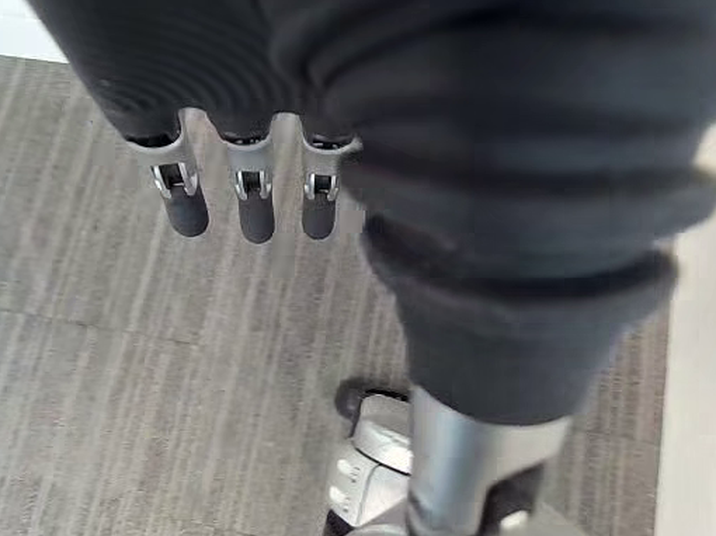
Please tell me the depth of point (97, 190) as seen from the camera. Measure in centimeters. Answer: 56.3 centimeters
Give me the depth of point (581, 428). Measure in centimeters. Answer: 54.7 centimeters
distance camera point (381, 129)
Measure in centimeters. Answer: 6.5 centimeters
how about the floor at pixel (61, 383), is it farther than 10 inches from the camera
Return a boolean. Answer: True
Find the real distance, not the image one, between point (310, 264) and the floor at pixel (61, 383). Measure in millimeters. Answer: 335 millimeters
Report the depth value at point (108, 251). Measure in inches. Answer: 21.5 inches
